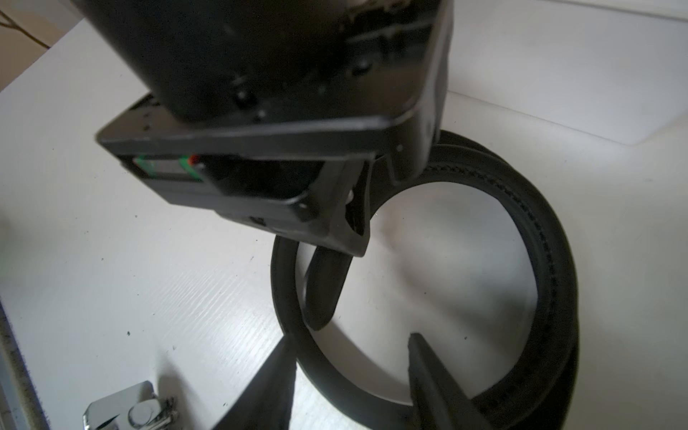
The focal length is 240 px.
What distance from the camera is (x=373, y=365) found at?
0.526 feet

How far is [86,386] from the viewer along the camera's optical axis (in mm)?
188

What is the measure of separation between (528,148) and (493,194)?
0.060 metres

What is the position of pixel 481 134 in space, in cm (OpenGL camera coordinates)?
(11.1, 5.9, -19.7)

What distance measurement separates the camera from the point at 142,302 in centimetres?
20.3

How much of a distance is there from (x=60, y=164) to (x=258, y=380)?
37.8 centimetres

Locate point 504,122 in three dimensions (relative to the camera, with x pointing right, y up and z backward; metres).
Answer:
(0.130, 0.069, -0.197)

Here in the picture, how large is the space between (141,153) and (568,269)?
0.196 meters

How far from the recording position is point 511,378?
0.422ft

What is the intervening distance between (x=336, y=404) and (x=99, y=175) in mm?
320

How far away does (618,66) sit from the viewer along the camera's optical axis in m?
0.133

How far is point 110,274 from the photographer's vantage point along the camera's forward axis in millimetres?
217

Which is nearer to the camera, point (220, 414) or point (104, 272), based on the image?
point (220, 414)

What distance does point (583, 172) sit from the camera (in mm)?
175

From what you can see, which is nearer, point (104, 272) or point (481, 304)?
point (481, 304)

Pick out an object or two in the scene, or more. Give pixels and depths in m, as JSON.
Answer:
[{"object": "coiled belt", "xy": [550, 282], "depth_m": 0.135}]

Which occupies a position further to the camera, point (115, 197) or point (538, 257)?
point (115, 197)

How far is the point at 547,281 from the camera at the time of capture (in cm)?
13.7
